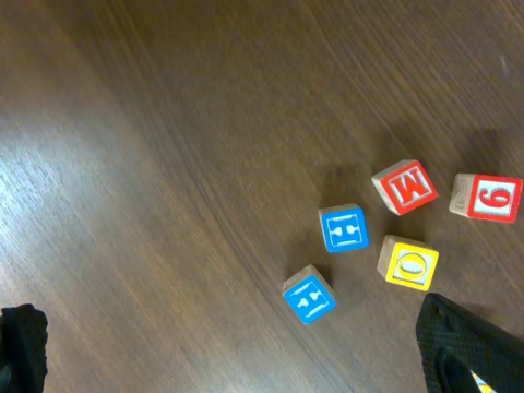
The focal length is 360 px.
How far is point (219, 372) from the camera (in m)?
0.330
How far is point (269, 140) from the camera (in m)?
0.299
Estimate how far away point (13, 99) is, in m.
0.350
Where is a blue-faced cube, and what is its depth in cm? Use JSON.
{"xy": [343, 222], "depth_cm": 26.2}
